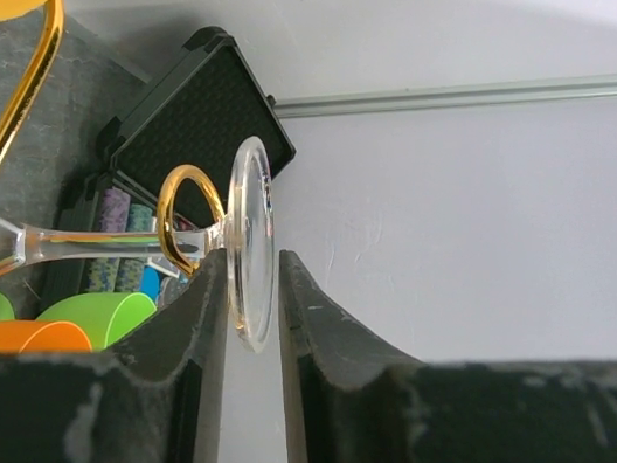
Someone behind the camera is looking at the green cup at pixel (109, 315). Which way should they turn their head to see the orange cup at pixel (9, 336), left or right?
a: left
b: right
a

Going left to right through the image, is the orange cup at pixel (9, 336) the first of the orange cup at pixel (9, 336) and the green cup at pixel (109, 315) you would count?
a: no
b: yes
b

